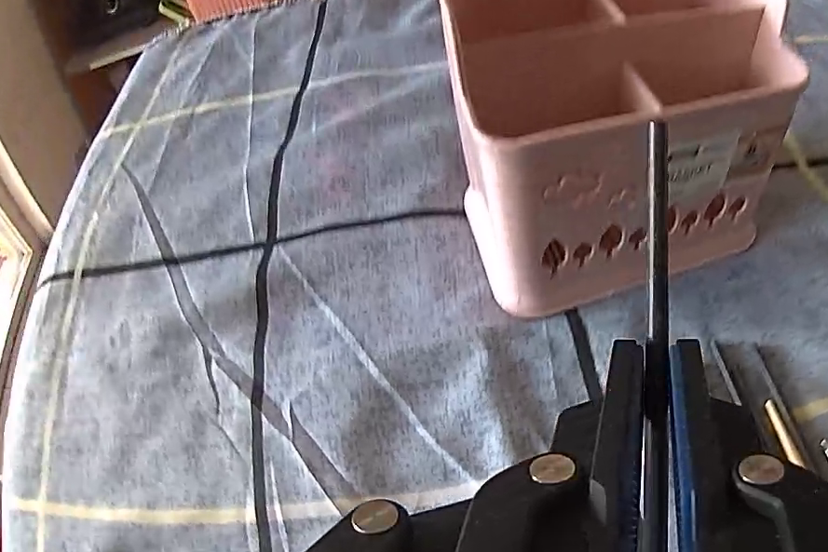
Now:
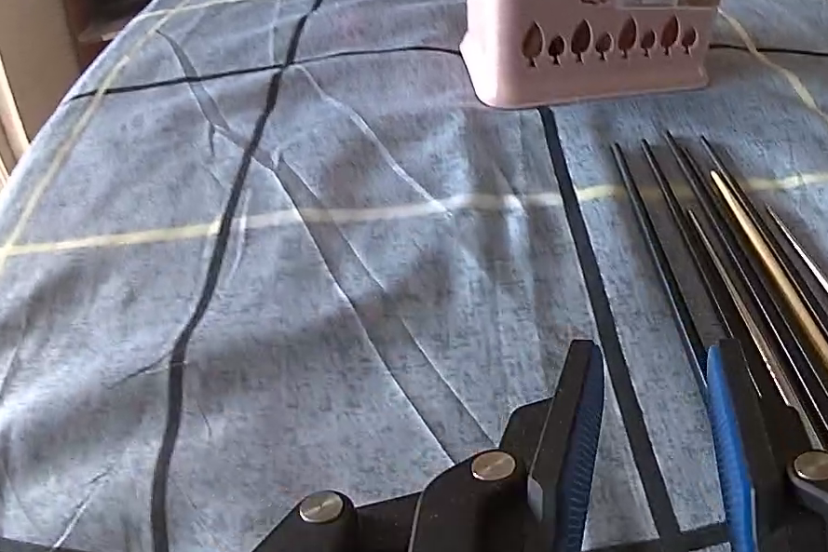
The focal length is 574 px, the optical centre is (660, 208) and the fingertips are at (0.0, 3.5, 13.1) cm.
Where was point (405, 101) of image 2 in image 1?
[413, 315]
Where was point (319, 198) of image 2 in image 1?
[350, 482]
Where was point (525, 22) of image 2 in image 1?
[543, 241]
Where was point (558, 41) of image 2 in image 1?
[583, 247]
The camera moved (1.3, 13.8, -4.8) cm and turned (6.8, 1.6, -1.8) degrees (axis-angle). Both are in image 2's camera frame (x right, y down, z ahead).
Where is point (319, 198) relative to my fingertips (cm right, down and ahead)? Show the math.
Same point in image 1: (350, 482)
Lens distortion: too large to triangulate
Depth ~ 22.6 cm
Right of the camera ~ -15.4 cm
Down from the camera ~ -0.5 cm
From the fingertips = (right, down, depth) - fingertips = (-15.4, -0.5, 22.6) - (0.0, 3.5, 13.1) = (-15.4, -4.0, 9.5) cm
Would the fingertips close on that exact spot? no
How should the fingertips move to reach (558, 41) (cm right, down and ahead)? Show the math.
Same point in image 1: (583, 247)
Lens distortion: small
Corrected for the turn = (583, 247) rotated by (-6.8, -1.6, 1.8) degrees = (563, 314)
Shift in y = 314 - 41 = 273 px
Pixels from centre = 314 - 208 = 106 px
Depth = (focal length * move down - pixels from centre * move ahead) / shift = (574 * 13.8 - 106 * (-4.8)) / 273 = (7921.2 - (-508.8)) / 273 = 8430 / 273 = 30.9 cm
Right of the camera ~ -5.7 cm
Down from the camera ~ -9.4 cm
From the fingertips = (right, down, depth) - fingertips = (-5.7, -9.4, 30.9) - (0.0, 3.5, 13.1) = (-5.7, -12.9, 17.8) cm
Would the fingertips close on that exact spot? no
